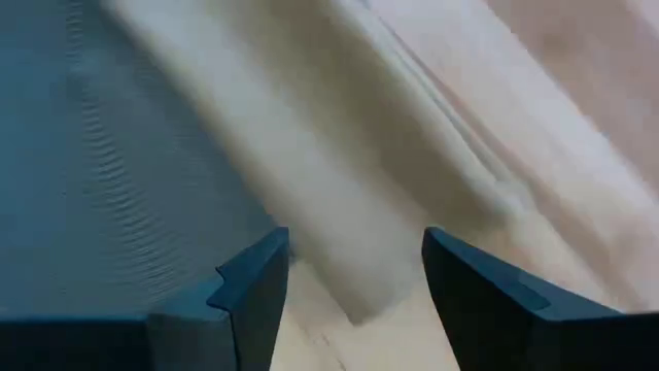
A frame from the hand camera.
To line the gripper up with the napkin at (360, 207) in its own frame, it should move 7 mm right and 22 mm down.
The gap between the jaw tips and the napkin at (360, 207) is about 81 mm.
